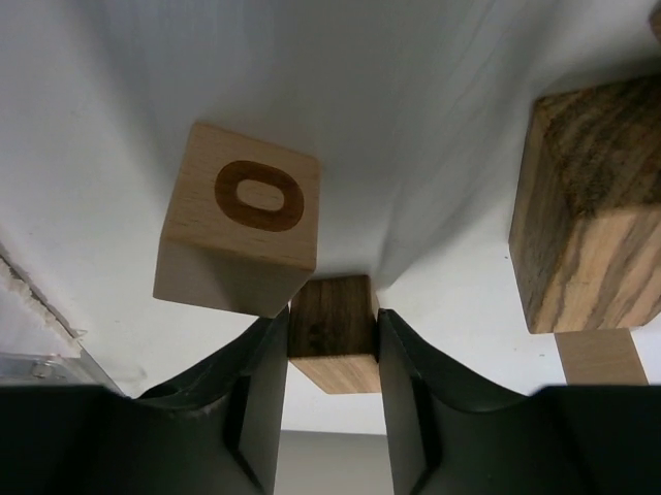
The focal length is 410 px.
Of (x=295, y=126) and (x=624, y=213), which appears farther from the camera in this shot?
(x=295, y=126)

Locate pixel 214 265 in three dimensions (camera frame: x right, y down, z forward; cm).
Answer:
(-2.4, 0.3, 7.9)

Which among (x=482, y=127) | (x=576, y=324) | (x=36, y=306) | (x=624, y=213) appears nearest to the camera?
(x=624, y=213)

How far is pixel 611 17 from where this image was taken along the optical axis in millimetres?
64

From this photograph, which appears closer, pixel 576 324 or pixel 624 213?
pixel 624 213

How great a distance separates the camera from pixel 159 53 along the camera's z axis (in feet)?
0.23

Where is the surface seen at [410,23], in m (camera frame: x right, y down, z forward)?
(0.012, -0.037, 0.066)

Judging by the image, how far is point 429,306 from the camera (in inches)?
6.75

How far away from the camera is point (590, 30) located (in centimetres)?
6.6

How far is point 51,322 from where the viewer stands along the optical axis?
17.4 centimetres

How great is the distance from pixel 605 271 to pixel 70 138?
0.12 m

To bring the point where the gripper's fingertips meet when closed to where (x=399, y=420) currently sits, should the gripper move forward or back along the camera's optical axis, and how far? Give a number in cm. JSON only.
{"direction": "back", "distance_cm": 5.6}

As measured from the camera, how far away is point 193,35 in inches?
2.66

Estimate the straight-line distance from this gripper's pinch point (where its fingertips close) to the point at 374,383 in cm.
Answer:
3.7

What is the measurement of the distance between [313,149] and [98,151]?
0.05 meters

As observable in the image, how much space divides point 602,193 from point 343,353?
93mm

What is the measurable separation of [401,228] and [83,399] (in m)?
0.10

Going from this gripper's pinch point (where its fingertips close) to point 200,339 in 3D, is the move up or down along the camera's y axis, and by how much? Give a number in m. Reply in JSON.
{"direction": "down", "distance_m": 0.024}

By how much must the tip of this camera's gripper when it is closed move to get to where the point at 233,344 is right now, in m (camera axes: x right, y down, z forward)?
(-0.023, 0.001, -0.050)

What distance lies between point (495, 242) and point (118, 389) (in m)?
0.31

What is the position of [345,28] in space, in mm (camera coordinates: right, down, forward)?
(1, -37, 66)

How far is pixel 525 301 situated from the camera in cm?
11.1

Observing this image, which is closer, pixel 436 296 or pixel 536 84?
pixel 536 84

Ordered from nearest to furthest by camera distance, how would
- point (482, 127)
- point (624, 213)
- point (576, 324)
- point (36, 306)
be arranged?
point (624, 213) < point (482, 127) < point (576, 324) < point (36, 306)

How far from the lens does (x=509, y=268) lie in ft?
0.46

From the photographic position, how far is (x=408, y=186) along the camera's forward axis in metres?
0.10

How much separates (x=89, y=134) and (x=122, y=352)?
0.18 metres
